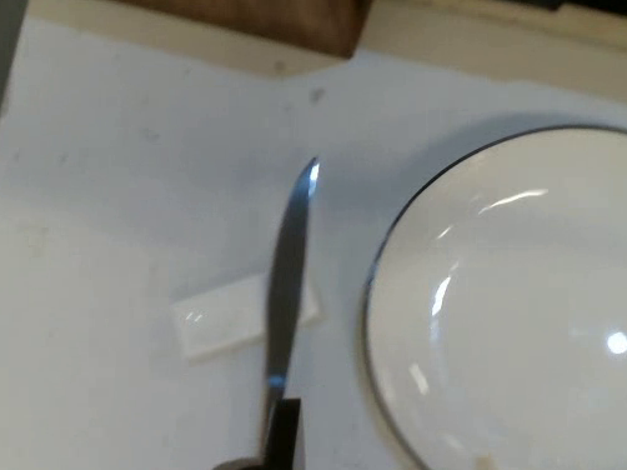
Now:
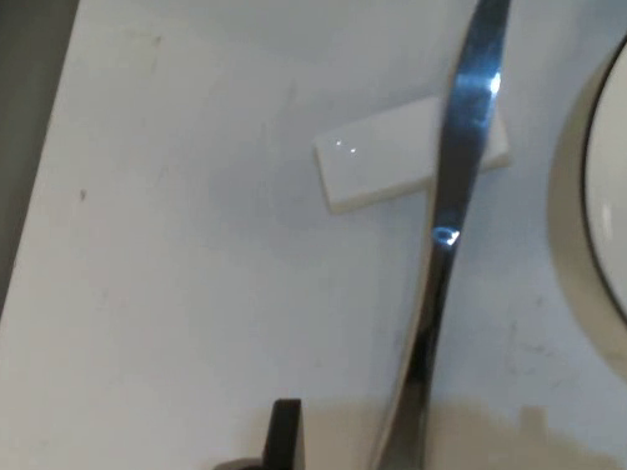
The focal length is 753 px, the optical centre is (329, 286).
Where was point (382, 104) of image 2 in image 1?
[226, 276]
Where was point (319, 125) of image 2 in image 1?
[177, 294]
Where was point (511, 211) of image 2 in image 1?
[326, 357]
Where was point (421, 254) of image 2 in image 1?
[260, 393]
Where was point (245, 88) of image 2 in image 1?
[117, 266]
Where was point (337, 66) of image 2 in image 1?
[190, 248]
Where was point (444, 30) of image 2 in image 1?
[270, 219]
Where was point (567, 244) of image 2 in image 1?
[369, 381]
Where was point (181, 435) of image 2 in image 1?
out of view
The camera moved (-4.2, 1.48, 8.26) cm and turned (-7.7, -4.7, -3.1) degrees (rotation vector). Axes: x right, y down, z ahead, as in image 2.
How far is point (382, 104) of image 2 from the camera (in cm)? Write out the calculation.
In image 1: (226, 276)
Lens distortion: small
Corrected for the turn = (226, 276) rotated by (7.7, 4.7, 3.1) degrees = (291, 171)
Disparity in x = 291 - 382 = -91 px
Pixels from centre = 291 - 329 = -38 px
Depth = (focal length * move right - pixels from centre * move ahead) / disparity = (753 * (-4.2) - (-38) * 8.26) / (-91) = (-3162.6 - (-313.88)) / (-91) = -2848.72 / (-91) = 31.3 cm
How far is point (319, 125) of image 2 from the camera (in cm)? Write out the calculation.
In image 1: (177, 294)
Lens distortion: small
Corrected for the turn = (177, 294) rotated by (7.7, 4.7, 3.1) degrees = (242, 186)
Disparity in x = 242 - 319 = -77 px
Pixels from centre = 242 - 329 = -87 px
Depth = (focal length * move right - pixels from centre * move ahead) / disparity = (753 * (-4.2) - (-87) * 8.26) / (-77) = (-3162.6 - (-718.62)) / (-77) = -2443.98 / (-77) = 31.7 cm
